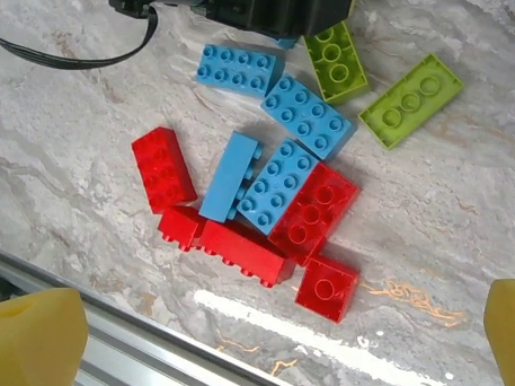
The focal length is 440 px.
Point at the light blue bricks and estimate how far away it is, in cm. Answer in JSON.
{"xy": [307, 115], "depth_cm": 30.9}
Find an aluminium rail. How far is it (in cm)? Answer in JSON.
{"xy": [154, 375], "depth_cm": 34.5}
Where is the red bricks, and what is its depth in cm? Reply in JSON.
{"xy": [314, 211], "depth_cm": 29.6}
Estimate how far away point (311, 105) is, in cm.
30.4
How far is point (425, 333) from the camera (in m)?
0.276
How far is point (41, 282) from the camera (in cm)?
40.1
